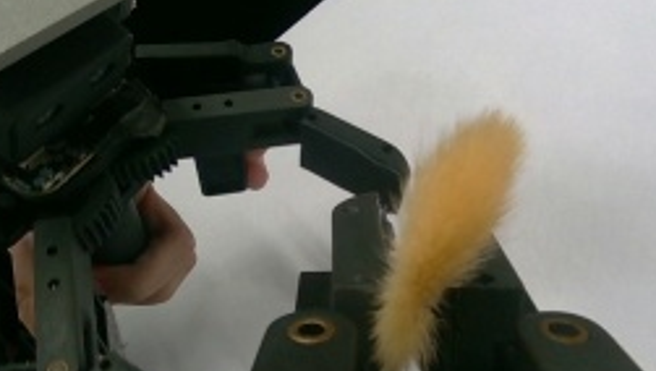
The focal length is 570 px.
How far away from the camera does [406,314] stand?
7.8cm

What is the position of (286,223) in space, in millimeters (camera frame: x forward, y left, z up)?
(333, 24, -22)

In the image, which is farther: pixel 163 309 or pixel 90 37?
pixel 163 309

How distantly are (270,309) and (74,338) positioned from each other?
159mm

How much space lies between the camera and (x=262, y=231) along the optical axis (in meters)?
0.340

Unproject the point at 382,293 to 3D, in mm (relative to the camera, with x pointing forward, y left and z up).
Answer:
(81, -8, -16)

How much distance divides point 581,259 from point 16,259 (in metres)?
0.197

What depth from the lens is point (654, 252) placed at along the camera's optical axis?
20.7cm

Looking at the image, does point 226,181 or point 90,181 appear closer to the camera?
point 90,181

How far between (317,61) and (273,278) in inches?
7.77

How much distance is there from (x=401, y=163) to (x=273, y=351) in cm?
12.1

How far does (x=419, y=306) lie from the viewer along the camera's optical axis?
0.078 m

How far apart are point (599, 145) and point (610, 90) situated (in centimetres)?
3.5

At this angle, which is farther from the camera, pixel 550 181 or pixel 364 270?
pixel 550 181

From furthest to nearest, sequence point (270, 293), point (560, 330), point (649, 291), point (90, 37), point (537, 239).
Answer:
point (270, 293) > point (537, 239) > point (649, 291) > point (90, 37) > point (560, 330)

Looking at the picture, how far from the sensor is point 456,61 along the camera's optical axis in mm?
349

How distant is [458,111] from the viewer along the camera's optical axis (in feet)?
1.044

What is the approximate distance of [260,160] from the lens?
20.8 centimetres

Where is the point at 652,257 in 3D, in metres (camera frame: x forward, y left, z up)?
(0.206, -0.121, -0.027)

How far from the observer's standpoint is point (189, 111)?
0.611ft

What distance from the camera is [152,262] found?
218 mm

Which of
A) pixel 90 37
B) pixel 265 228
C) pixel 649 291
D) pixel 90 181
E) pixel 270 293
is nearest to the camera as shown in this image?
pixel 90 37
